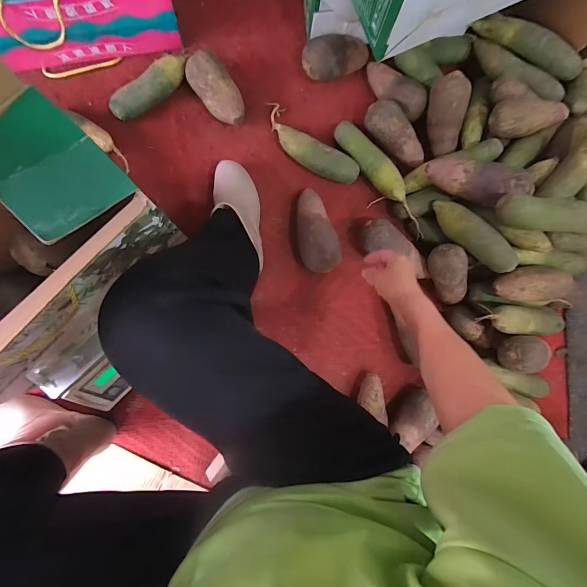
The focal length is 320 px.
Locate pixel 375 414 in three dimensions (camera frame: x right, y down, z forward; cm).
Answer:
(17.0, 25.1, 65.4)

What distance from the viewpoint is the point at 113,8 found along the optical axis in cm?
54.8

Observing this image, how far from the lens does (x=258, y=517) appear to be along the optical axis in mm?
273

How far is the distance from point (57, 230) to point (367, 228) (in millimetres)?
523

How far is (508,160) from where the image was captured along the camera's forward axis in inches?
25.35

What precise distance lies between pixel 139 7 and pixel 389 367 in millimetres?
849

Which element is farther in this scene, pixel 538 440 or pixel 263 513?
pixel 263 513

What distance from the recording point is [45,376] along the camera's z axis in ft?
1.715

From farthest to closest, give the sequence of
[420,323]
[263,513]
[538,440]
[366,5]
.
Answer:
1. [366,5]
2. [420,323]
3. [263,513]
4. [538,440]

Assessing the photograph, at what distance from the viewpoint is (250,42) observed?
69.3cm

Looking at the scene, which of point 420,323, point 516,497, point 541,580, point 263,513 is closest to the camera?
point 541,580

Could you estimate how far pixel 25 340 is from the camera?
347 millimetres

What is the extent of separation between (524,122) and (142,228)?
743 millimetres

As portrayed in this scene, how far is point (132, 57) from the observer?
2.168ft

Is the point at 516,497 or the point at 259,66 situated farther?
the point at 259,66

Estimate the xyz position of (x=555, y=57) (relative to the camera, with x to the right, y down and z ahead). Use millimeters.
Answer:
(531, -479, 640)

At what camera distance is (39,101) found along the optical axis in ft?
0.956

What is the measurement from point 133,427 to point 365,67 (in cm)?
92.2

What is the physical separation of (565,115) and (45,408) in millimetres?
1168

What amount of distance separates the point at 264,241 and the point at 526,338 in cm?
56.0

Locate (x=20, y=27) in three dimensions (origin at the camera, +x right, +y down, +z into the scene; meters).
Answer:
(-0.457, -0.446, 0.528)

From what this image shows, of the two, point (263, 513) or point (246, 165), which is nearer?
point (263, 513)

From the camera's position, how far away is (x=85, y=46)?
609 millimetres
